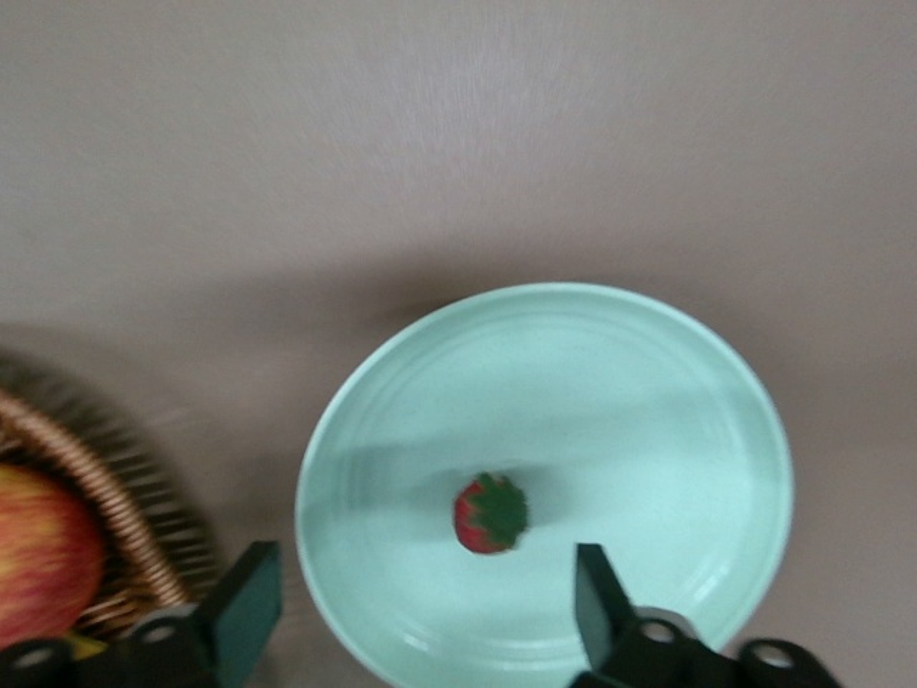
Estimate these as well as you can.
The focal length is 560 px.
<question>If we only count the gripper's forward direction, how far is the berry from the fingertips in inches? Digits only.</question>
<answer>1.9</answer>
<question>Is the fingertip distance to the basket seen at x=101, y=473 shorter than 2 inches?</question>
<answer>No</answer>
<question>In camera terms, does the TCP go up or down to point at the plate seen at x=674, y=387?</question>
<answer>up</answer>
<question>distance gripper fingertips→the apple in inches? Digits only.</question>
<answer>5.3</answer>
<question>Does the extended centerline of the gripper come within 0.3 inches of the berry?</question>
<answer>No</answer>
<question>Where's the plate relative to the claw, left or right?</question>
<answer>right</answer>
